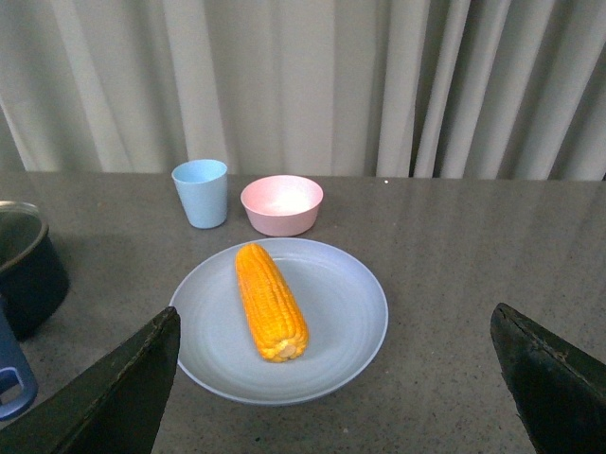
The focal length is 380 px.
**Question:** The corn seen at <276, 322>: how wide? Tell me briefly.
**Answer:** 4.7 cm wide.

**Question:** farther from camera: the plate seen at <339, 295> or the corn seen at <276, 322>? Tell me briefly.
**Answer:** The more distant is the plate.

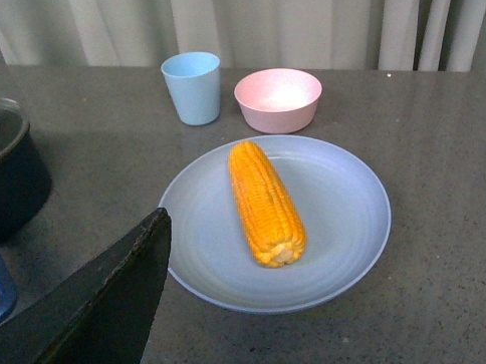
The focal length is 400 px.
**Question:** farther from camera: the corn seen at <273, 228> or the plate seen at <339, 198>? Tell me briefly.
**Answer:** The more distant is the plate.

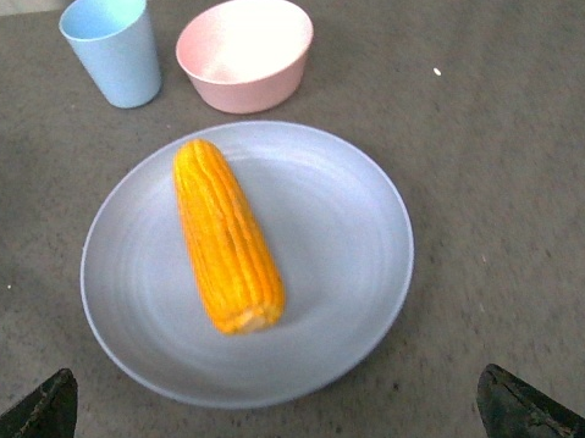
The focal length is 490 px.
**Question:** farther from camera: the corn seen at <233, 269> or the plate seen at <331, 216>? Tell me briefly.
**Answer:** The more distant is the plate.

